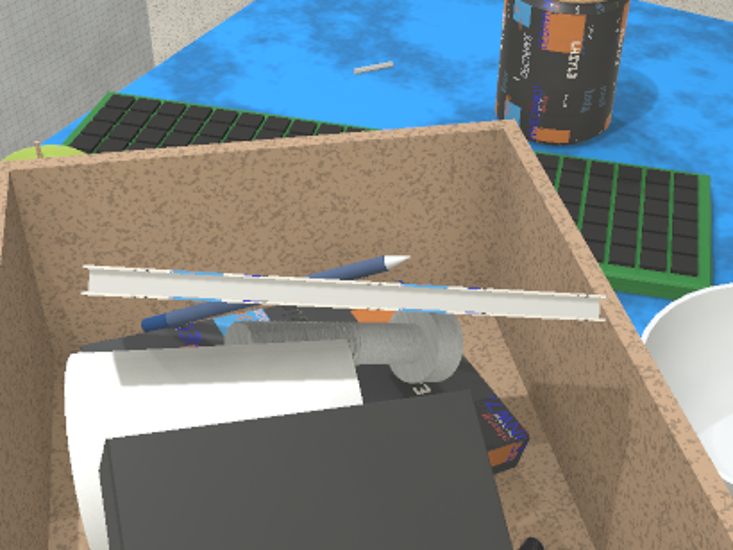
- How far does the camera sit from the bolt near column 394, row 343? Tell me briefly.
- 50.0 cm, roughly.
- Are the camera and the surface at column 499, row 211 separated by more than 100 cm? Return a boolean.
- false
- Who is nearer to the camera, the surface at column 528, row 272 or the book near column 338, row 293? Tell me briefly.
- That's the book near column 338, row 293.
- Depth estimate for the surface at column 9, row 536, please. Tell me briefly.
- Maybe 41.8 cm.
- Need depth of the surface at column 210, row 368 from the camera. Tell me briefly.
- About 40.0 cm.
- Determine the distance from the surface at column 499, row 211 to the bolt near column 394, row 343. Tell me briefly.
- I get 12.8 cm.
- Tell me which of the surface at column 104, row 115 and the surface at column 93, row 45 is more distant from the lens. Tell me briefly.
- That's the surface at column 93, row 45.
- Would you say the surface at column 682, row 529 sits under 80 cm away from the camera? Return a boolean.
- true
